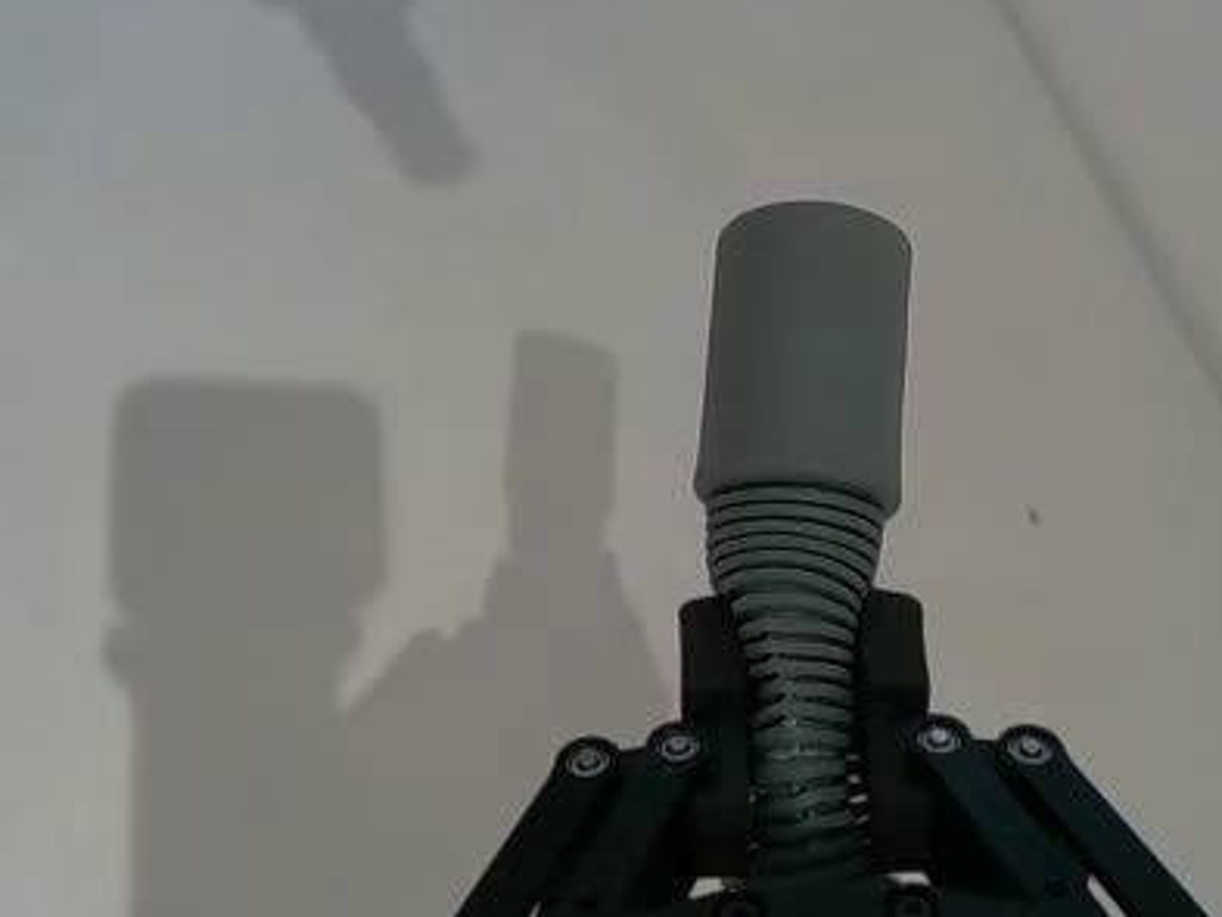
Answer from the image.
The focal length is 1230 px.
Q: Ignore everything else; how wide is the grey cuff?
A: The real-world width of the grey cuff is close to 2.8 centimetres.
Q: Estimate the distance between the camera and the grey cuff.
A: The distance from the camera to the grey cuff comes out to 17.0 centimetres.
